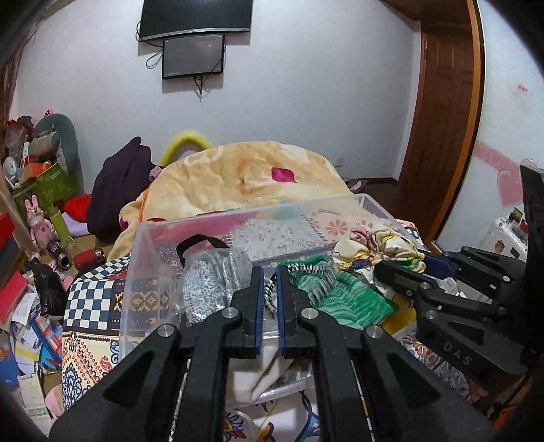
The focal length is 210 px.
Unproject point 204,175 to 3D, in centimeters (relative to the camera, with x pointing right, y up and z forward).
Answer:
(-22.7, 14.9, 66.6)

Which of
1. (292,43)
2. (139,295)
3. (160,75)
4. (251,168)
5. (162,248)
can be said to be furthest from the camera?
(292,43)

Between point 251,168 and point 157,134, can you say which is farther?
point 157,134

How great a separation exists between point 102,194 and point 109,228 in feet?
0.413

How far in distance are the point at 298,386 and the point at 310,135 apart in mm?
1706

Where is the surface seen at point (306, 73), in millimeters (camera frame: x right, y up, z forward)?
(255, 1085, 1259)

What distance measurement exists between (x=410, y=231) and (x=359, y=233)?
20.8cm

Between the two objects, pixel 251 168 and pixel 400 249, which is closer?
pixel 400 249

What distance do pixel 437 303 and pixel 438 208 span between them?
6.898 feet

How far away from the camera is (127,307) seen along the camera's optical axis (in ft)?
0.337

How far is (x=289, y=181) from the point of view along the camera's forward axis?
2.296 feet

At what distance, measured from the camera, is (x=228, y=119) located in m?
1.320

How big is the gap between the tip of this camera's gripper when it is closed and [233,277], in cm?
2.5

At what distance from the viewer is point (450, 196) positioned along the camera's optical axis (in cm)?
96.8

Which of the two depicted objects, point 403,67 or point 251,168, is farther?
point 403,67

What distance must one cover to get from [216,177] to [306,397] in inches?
25.69

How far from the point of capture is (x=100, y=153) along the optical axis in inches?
42.71

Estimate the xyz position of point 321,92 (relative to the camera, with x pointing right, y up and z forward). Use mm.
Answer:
(382, 987, 1382)

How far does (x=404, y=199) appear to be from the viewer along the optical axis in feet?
6.432

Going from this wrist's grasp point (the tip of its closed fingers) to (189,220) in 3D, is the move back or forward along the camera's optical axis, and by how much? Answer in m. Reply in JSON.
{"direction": "forward", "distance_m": 0.054}

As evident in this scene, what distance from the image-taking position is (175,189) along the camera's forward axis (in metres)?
0.623

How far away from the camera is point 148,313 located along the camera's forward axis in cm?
13.0

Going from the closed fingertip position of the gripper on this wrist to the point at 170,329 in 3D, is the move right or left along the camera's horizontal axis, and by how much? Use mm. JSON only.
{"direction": "left", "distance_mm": 39}

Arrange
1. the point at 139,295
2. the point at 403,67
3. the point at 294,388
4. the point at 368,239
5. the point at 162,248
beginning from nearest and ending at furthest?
1. the point at 294,388
2. the point at 139,295
3. the point at 368,239
4. the point at 162,248
5. the point at 403,67

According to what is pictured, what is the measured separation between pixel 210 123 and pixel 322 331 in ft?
4.872

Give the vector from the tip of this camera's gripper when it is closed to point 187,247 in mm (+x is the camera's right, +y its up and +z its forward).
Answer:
(-80, 9, 55)

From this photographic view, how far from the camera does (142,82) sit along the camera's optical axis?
0.953 meters
